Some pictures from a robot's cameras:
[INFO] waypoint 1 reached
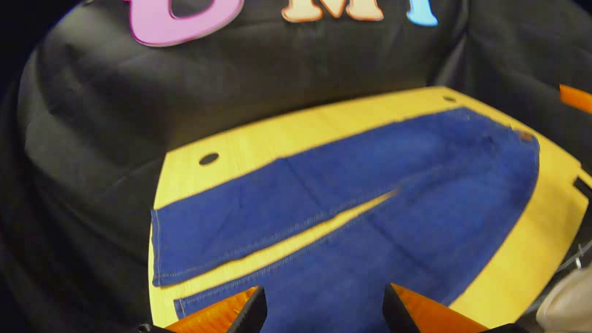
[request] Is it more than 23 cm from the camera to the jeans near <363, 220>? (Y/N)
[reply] Y
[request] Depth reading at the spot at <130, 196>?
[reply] The camera is 65.1 cm from the spot at <130, 196>.
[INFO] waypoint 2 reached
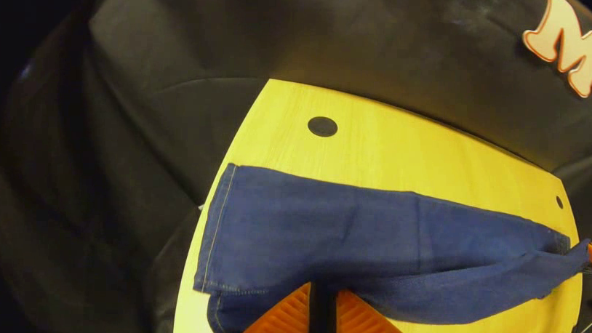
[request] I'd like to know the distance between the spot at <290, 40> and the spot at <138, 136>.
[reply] Roughly 45.5 cm.
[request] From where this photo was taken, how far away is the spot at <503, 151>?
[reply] Maybe 45.4 cm.
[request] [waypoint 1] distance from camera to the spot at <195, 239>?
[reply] The camera is 32.3 cm from the spot at <195, 239>.
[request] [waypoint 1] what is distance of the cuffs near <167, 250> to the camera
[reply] 30.5 cm, roughly.
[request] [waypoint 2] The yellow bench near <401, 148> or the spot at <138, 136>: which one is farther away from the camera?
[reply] The spot at <138, 136> is further.
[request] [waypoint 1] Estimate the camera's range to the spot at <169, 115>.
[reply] Around 60.2 cm.
